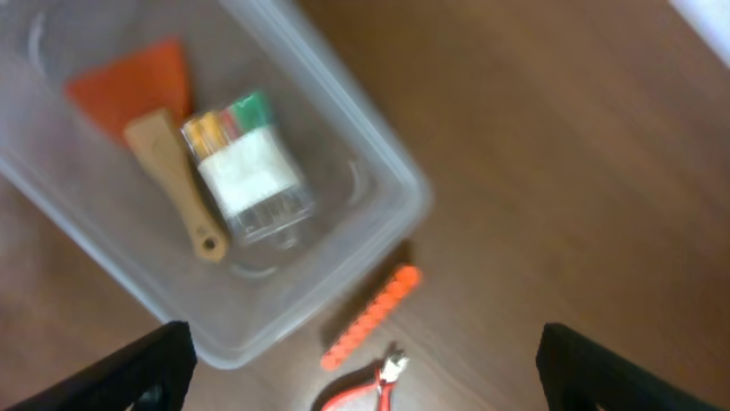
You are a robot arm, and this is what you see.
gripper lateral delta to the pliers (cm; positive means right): 2
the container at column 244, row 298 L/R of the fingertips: left
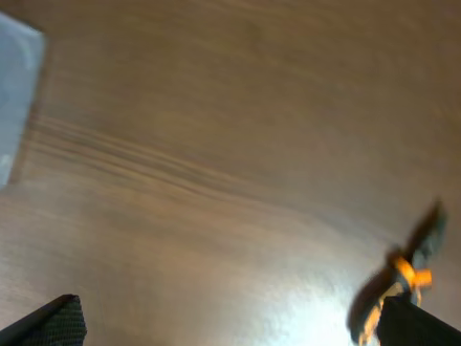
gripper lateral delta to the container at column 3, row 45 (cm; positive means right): -18
